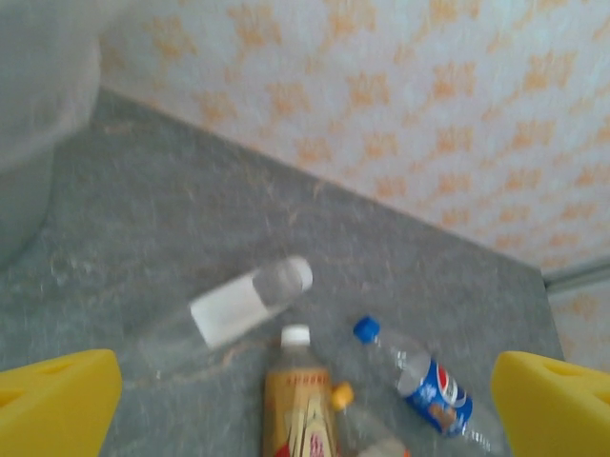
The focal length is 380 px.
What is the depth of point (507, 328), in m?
0.645
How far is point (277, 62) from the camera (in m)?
0.411
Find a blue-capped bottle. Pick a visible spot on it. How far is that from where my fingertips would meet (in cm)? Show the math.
Where the fingertips would meet: at (305, 367), depth ≈ 9.4 cm
Blue-capped bottle: at (403, 362), depth ≈ 44.4 cm
Ahead = object depth − fingertip depth = 44.4 − 9.4 = 35.0 cm
Right of the fingertips ≈ 12.1 cm
Down from the fingertips ≈ 12.3 cm
Straight-line distance = √(ahead² + right² + down²) = √(35.0² + 12.1² + 12.3²) = 39.0 cm
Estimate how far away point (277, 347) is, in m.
0.421
